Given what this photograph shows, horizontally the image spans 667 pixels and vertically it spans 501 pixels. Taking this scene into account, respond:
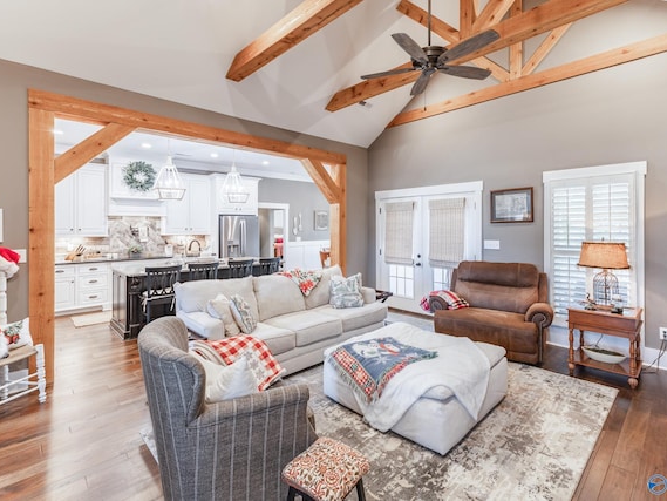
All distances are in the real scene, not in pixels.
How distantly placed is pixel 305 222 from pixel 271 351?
21.5 feet

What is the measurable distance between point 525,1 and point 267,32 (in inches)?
149

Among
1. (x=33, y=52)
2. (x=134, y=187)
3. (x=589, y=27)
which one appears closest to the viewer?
(x=33, y=52)

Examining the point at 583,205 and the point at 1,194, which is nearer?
the point at 1,194

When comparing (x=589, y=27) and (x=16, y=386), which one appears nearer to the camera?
(x=16, y=386)

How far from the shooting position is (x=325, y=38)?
4.29m

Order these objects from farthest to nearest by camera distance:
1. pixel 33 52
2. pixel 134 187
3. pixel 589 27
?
pixel 134 187
pixel 589 27
pixel 33 52

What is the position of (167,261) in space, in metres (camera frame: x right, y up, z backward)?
(-3.20, -0.21, -6.85)

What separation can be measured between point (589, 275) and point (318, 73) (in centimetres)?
430

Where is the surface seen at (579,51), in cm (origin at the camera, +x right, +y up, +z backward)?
(305, 247, -421)

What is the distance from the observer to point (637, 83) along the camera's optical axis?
12.4ft

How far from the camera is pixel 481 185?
5.13 metres

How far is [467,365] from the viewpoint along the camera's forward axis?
2553 millimetres

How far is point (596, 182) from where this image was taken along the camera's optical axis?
4.04 m

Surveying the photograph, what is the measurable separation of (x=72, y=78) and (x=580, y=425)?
5484 mm

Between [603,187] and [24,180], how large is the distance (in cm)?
607

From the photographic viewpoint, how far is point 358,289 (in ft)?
15.3

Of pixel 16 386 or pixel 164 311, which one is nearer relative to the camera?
pixel 16 386

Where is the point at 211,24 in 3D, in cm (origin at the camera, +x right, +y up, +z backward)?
(-123, 230, -359)

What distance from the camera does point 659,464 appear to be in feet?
6.99

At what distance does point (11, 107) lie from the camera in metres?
3.25

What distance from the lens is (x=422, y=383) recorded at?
7.71 ft

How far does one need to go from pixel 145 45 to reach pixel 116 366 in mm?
3352
